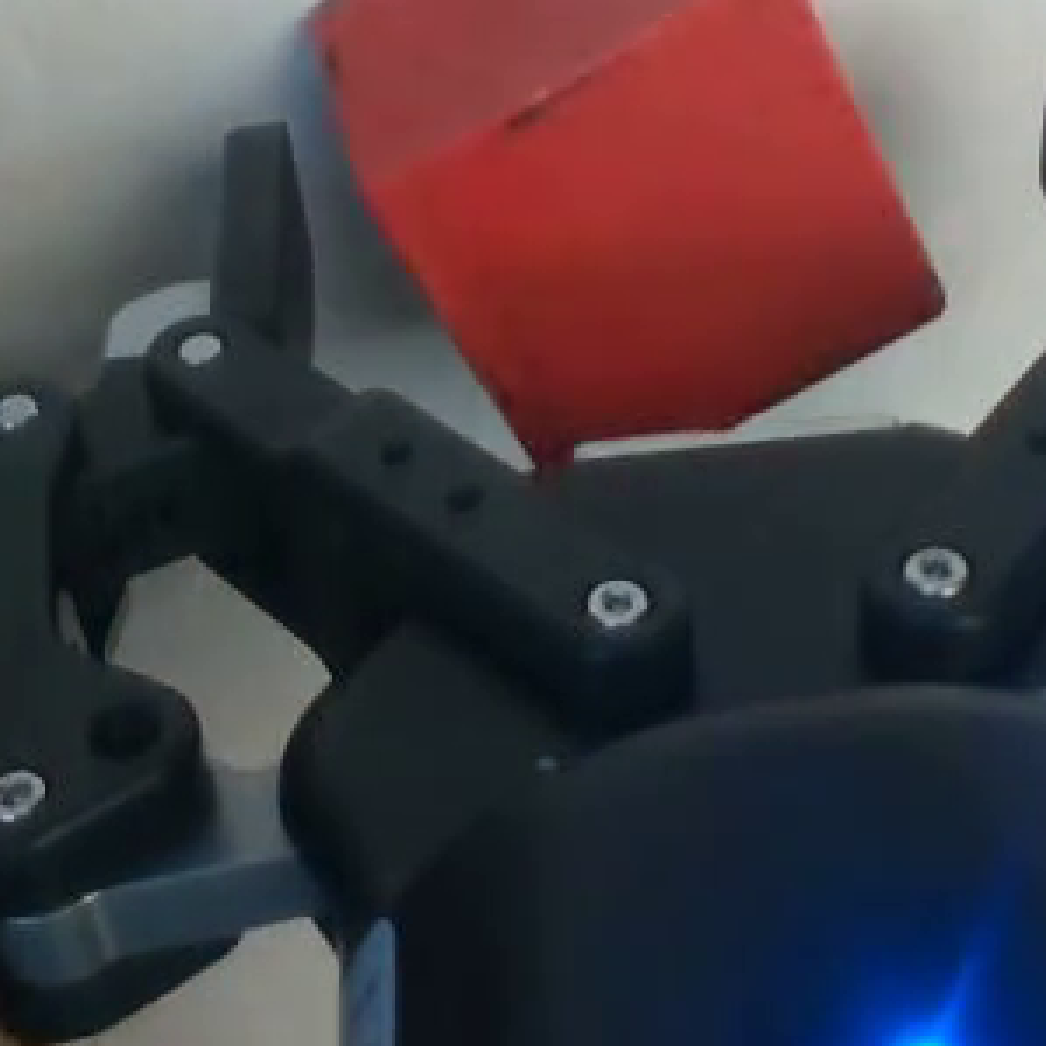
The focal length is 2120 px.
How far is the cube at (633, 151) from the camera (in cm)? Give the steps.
Actual span: about 4.7 cm
Opposite edges: (417, 275), (827, 41)
Apparent span = sqrt((827 - 417)^2 + (275 - 41)^2) = 472 px
Depth = focal length * actual span / apparent span = 2120 * 4.7 / 472 = 21.1 cm
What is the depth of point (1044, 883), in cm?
10.9
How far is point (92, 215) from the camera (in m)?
0.26
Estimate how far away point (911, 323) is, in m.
0.23
